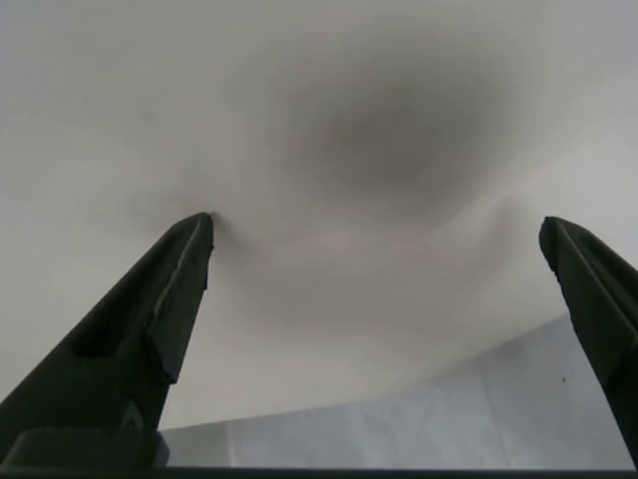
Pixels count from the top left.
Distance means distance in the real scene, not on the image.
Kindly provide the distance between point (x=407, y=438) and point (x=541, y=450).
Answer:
20.9 cm
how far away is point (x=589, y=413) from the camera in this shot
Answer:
55.8 cm
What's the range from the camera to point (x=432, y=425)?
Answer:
68.8 cm
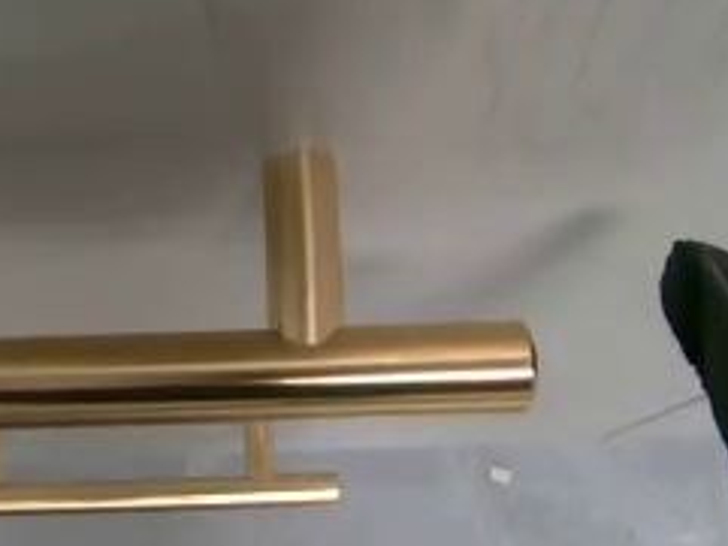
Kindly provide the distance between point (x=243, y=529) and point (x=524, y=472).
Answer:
15.7 cm
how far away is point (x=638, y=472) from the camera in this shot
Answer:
56.8 cm
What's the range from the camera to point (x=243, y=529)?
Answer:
52.3 cm
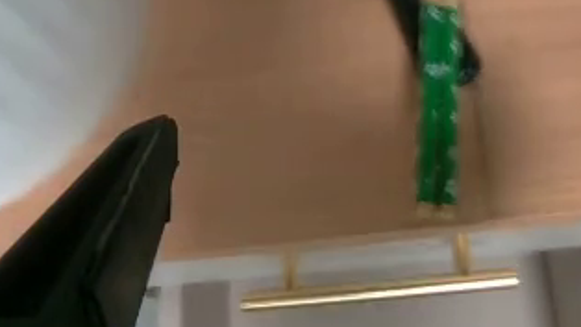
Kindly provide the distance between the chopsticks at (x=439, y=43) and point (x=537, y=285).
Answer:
41.6 cm
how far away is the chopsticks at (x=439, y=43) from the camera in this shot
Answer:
22.6 cm
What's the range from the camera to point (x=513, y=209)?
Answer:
21.5 cm
